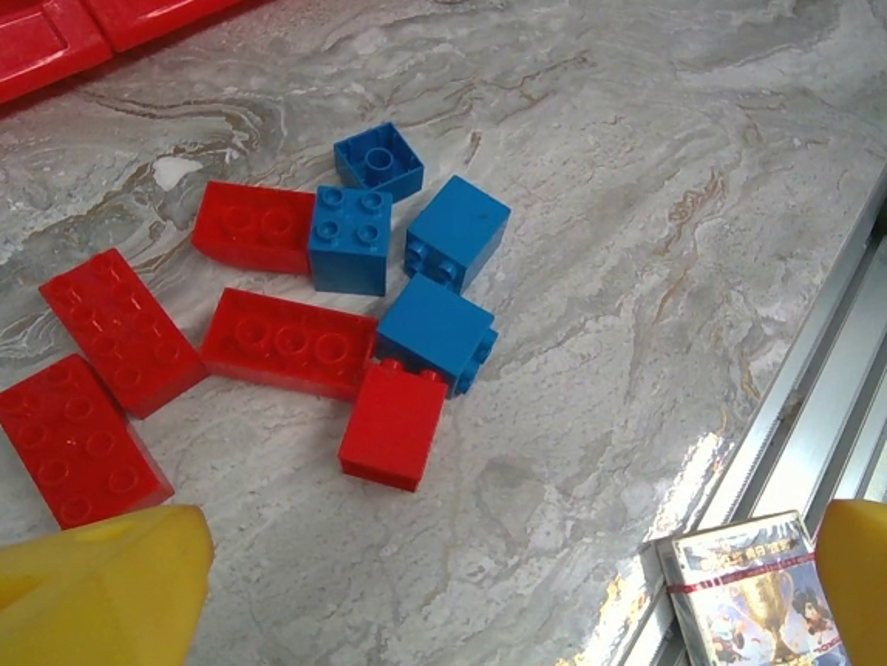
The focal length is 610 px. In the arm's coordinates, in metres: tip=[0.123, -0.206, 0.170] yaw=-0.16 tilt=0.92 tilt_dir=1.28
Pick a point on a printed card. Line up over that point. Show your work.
Printed card: at (757, 595)
Spot straight below the gripper: (436, 583)
Gap right in the image ≈ 0.125 m
Gap up in the image ≈ -0.004 m
Image right, in the arm's axes = (cos(yaw), sin(yaw)) = (cos(-0.16), sin(-0.16)) = (0.987, -0.159)
Image up, in the arm's axes = (-sin(yaw), cos(yaw)) = (0.159, 0.987)
Move = gap right · image right + gap up · image up = 0.125 · (0.987, -0.159) + (-0.004) · (0.159, 0.987) = (0.123, -0.024) m
Goal = tip + move = (0.123, -0.206) + (0.123, -0.024) = (0.246, -0.230) m
Length of the move = √(0.123² + (-0.024)²) = 0.125 m
Lined up before the move (within 0.02 m)? 0.125 ≥ 0.02, so no
